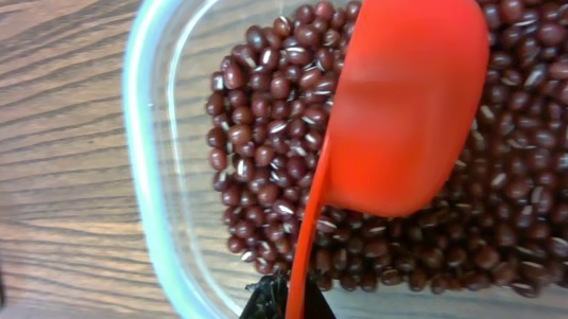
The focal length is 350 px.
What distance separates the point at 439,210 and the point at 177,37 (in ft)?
0.45

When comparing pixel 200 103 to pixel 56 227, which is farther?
pixel 56 227

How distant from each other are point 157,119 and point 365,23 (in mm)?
119

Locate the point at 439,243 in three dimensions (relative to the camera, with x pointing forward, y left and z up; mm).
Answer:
(107, -49, -27)

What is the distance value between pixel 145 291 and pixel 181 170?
76mm

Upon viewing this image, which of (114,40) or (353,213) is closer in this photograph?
(353,213)

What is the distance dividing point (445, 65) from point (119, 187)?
16.8cm

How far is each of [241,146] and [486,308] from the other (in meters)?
0.12

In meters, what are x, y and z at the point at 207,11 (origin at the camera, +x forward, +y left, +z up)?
(0.160, 0.035, 0.068)

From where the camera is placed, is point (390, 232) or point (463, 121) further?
point (390, 232)

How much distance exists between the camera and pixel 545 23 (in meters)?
0.10

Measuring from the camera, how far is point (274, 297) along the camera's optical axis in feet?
0.25

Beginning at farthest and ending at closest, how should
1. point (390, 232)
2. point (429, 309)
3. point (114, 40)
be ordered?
point (114, 40) → point (429, 309) → point (390, 232)

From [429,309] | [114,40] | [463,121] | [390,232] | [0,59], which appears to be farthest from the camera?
[0,59]

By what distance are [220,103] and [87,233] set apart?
13.3 cm

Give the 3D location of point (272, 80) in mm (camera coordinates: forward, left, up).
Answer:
(120, 4, 27)

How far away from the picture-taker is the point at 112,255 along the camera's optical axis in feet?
0.64

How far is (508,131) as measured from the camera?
0.337 feet

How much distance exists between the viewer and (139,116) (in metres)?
0.17

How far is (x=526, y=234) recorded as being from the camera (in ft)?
0.33

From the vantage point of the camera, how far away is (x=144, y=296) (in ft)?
0.63

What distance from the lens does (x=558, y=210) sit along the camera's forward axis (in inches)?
3.83

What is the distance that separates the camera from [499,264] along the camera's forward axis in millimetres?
101
